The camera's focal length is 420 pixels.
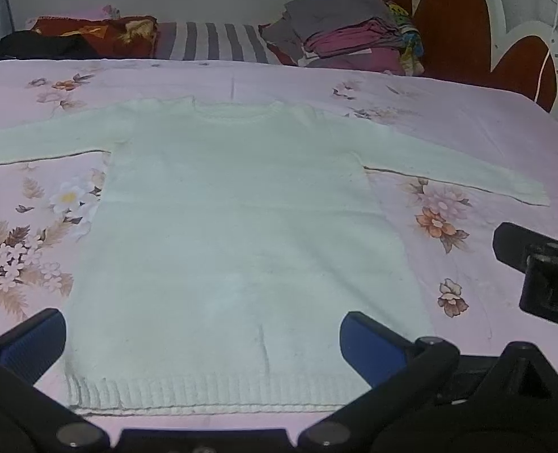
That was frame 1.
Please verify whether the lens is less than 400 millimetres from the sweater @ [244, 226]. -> no
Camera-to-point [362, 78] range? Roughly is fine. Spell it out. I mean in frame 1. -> nine hundred thirteen millimetres
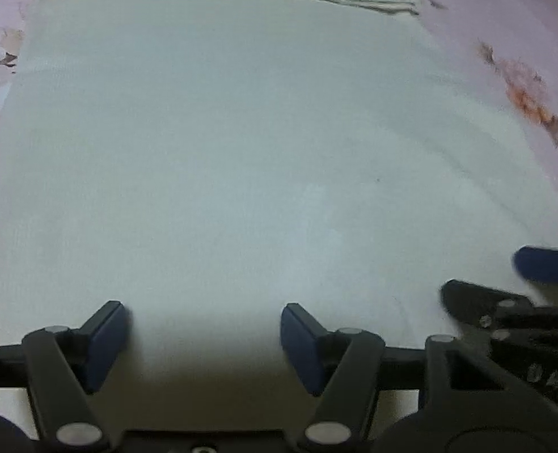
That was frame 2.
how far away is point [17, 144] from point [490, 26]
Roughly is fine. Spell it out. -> five hundred forty-three millimetres
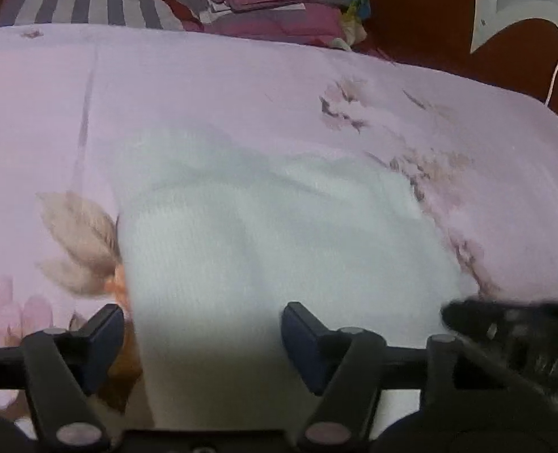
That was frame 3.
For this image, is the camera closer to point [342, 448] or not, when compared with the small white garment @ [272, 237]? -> yes
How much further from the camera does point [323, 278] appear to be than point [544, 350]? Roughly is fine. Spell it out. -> fifty-seven millimetres
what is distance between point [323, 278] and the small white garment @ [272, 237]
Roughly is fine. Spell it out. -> twenty-nine millimetres
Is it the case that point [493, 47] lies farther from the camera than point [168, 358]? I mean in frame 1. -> yes
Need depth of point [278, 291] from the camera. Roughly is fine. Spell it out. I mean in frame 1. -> four hundred sixteen millimetres
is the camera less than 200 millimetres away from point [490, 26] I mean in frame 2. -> no
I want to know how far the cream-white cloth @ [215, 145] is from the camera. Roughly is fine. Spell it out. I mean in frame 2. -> two hundred nine millimetres
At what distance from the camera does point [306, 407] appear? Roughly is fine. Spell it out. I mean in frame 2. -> one hundred forty-four millimetres
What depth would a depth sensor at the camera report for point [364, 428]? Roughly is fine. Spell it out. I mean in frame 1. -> sixty-six millimetres
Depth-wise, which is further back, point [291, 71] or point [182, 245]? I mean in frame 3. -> point [291, 71]
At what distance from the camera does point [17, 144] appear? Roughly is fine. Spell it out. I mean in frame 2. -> one hundred eighty millimetres
